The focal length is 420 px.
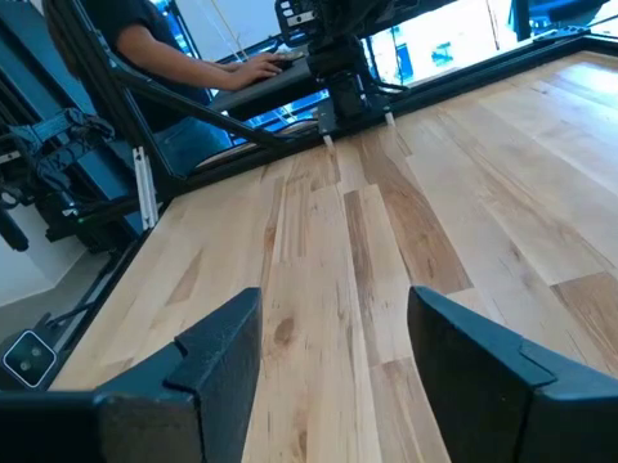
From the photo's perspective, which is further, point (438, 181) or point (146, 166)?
point (146, 166)

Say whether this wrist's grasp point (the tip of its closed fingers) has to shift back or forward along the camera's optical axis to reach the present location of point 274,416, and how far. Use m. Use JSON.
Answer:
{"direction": "forward", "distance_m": 0.169}

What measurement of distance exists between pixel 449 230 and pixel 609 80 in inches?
13.42

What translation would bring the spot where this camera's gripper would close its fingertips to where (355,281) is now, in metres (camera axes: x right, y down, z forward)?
(0.033, 0.025, 0.262)

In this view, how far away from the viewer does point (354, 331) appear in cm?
32.0

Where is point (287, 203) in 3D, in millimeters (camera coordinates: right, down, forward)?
(-29, -37, 565)

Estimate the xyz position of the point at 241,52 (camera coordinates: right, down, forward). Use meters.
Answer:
(-0.463, -1.229, 2.853)

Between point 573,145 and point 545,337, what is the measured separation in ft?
0.860

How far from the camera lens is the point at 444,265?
1.135ft

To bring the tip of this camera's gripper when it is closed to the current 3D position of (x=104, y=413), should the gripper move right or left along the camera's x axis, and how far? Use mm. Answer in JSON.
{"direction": "left", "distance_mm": 26}

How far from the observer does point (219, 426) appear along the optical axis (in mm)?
68

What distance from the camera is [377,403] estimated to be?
0.259 m

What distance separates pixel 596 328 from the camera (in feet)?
0.817

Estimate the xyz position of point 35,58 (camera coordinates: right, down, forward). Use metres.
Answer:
(-1.726, -1.092, 2.585)

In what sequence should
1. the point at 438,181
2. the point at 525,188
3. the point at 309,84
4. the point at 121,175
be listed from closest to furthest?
the point at 525,188 < the point at 438,181 < the point at 309,84 < the point at 121,175

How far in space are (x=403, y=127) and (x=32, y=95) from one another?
2746 mm

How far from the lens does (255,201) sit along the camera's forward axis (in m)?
0.614

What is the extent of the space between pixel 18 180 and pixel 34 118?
2248 millimetres

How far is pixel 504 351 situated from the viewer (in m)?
0.071

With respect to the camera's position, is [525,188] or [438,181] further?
[438,181]

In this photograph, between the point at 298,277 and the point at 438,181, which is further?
the point at 438,181

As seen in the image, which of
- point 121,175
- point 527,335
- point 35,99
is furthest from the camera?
point 121,175

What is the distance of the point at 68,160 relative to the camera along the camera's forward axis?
843 mm

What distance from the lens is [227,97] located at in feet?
3.724

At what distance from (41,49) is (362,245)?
10.014 feet

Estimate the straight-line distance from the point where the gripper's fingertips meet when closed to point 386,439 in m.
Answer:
0.166

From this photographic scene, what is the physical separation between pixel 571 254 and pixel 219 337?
311mm
